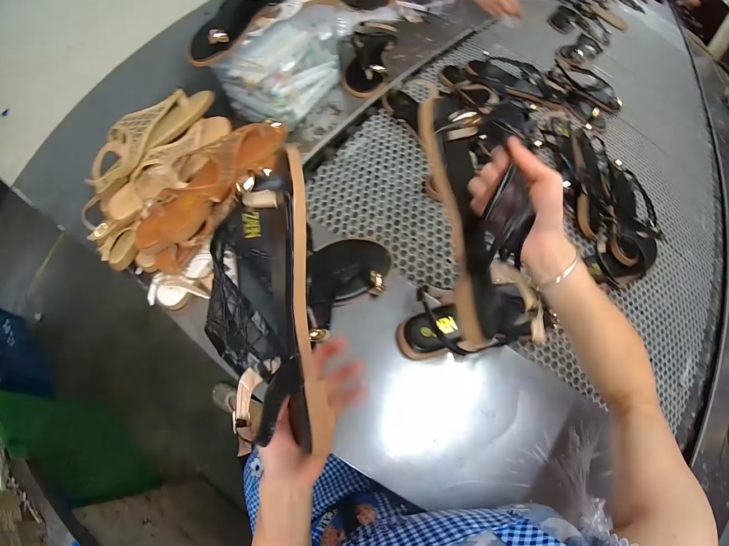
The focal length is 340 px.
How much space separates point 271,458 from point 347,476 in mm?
268

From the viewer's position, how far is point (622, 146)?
0.590 metres

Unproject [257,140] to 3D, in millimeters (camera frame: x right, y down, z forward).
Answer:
(-158, -193, 457)

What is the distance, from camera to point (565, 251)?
0.271 m

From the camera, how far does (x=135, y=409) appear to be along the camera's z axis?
1061 millimetres

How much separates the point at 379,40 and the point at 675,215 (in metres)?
0.752

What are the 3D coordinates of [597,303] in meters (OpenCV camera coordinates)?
(0.226, 0.027, 0.277)

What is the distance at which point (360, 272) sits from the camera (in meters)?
0.442

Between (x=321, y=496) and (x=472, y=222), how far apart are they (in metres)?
0.448

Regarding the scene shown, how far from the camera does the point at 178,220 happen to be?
38.6 centimetres

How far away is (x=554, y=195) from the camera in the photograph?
26.0 cm

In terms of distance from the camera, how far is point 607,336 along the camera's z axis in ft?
0.888

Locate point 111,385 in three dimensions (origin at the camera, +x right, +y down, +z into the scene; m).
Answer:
(-1.104, 0.455, 1.120)

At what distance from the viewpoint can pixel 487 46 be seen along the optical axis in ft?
2.315

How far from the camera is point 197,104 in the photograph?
448 millimetres

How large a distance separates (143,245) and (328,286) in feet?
0.884
